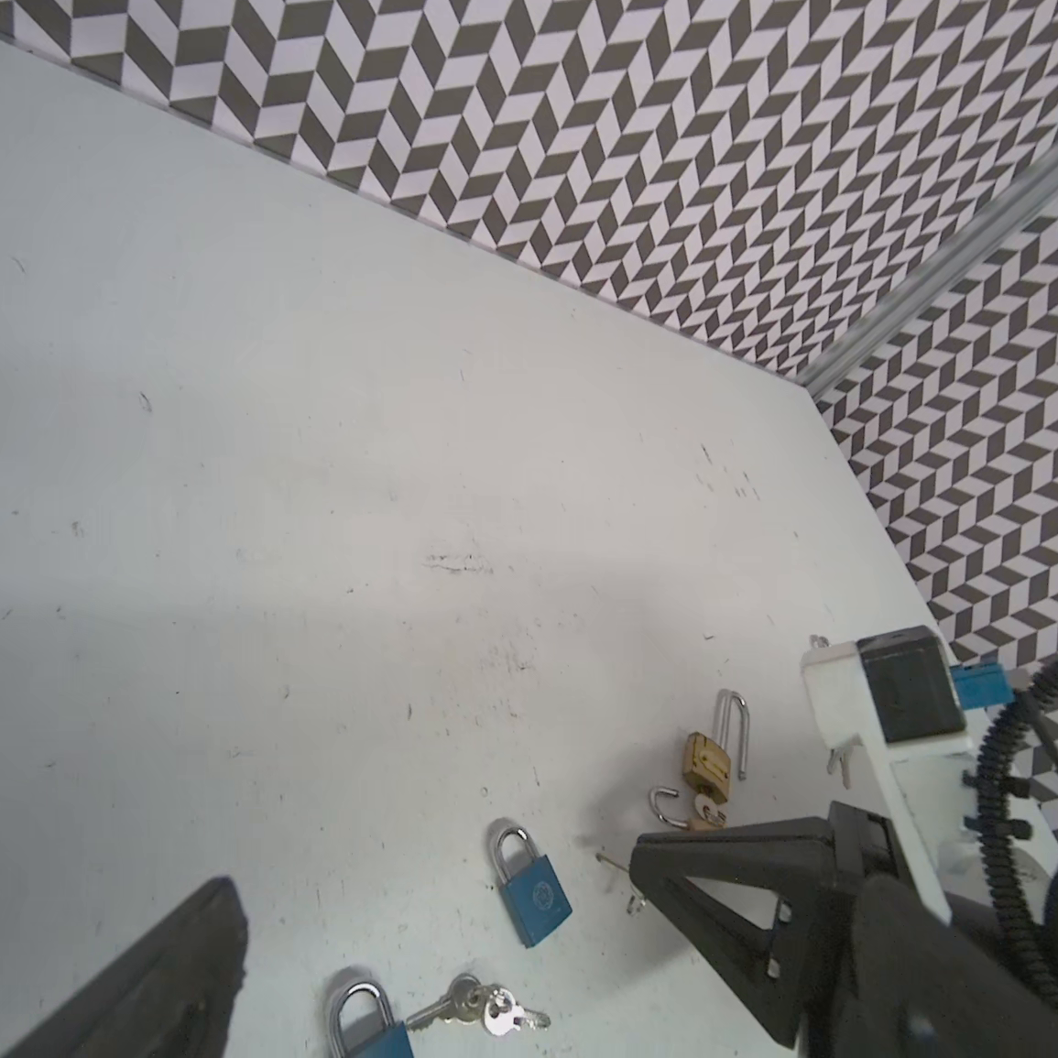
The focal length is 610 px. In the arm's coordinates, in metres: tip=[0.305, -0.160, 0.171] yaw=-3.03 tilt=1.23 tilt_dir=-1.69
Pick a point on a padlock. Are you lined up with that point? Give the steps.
Padlock: at (533, 891)
Going straight down, the gripper lands at: (269, 1022)
Gap right in the image ≈ 0.093 m
Gap up in the image ≈ 0.045 m
Image right, in the arm's axes = (cos(yaw), sin(yaw)) = (cos(-3.03), sin(-3.03)) = (-0.994, -0.111)
Image up, in the arm's axes = (-sin(yaw), cos(yaw)) = (0.111, -0.994)
Move = gap right × image right + gap up × image up = 0.093 × (-0.994, -0.111) + 0.045 × (0.111, -0.994) = (-0.087, -0.055) m
Target = tip + move = (0.305, -0.160) + (-0.087, -0.055) = (0.218, -0.215) m
Length of the move = √((-0.087)² + (-0.055)²) = 0.103 m
Lined up (within 0.02 m)? 0.103 ≥ 0.02, so no
